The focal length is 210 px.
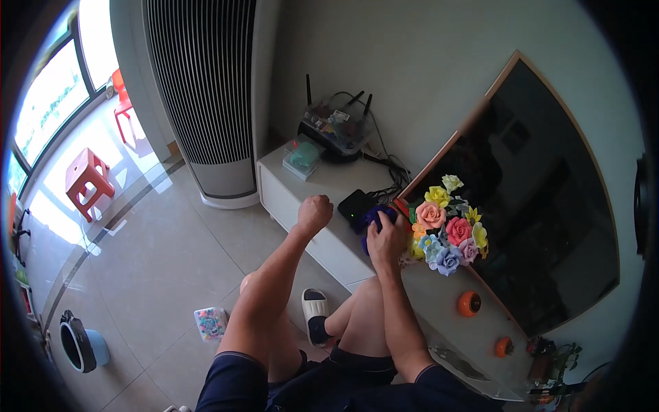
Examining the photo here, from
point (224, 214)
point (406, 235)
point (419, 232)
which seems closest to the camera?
point (419, 232)

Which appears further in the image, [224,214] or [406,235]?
[224,214]

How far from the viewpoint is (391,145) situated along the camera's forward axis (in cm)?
69.1

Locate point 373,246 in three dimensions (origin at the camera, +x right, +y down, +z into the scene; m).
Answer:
(0.093, 0.088, 0.444)

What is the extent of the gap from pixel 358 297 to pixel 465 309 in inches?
14.73

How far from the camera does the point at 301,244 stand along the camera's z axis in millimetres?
431

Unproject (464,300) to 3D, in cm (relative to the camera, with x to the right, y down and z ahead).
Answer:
(43.4, 30.7, 53.3)

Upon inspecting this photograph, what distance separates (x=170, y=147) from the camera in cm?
94.9

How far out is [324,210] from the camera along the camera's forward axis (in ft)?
1.650

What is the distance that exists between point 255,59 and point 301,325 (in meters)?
0.947

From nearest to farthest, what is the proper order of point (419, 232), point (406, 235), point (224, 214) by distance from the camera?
point (419, 232), point (406, 235), point (224, 214)

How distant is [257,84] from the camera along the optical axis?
1.551ft

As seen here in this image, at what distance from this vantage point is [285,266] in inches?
15.18

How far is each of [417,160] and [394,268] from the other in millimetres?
412

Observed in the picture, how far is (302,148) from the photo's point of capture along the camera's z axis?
58.3 cm

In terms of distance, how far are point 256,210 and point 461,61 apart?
1.014 meters

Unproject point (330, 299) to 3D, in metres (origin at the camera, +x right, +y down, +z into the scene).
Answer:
(-0.001, 0.397, 0.831)

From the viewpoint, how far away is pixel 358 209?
61.1 centimetres

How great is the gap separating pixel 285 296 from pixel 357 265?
444mm

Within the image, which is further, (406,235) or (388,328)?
(406,235)

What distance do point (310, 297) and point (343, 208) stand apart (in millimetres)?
453

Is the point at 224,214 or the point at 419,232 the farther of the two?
the point at 224,214

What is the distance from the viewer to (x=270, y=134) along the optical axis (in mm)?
848
